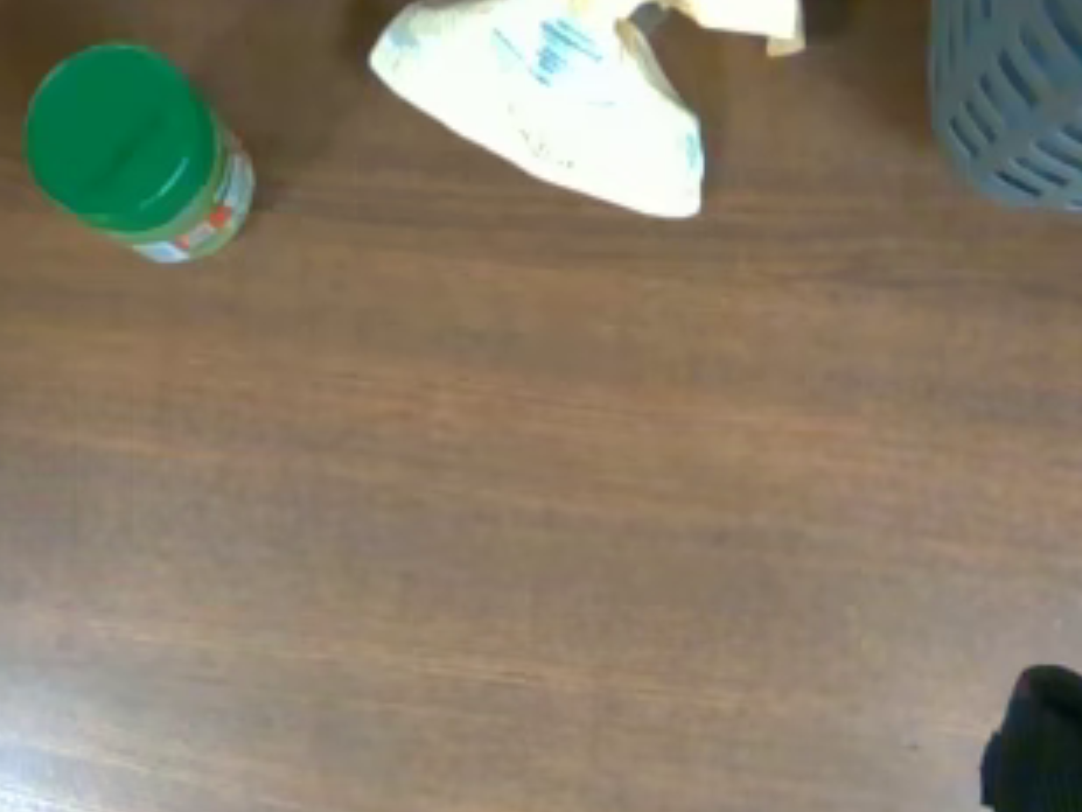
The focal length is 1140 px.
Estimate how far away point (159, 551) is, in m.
0.47
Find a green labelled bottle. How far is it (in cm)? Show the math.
Location: (138, 159)
Edge pixels: (52, 73), (223, 244)
Apparent size = √((223 − 52)² + (244 − 73)²) = 242 px
Actual size ≈ 9.4 cm
Distance from the camera = focal length × actual size ÷ apparent size = 1140 × 9.4 ÷ 242 = 44.3 cm
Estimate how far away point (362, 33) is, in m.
0.49
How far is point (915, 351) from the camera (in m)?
0.44
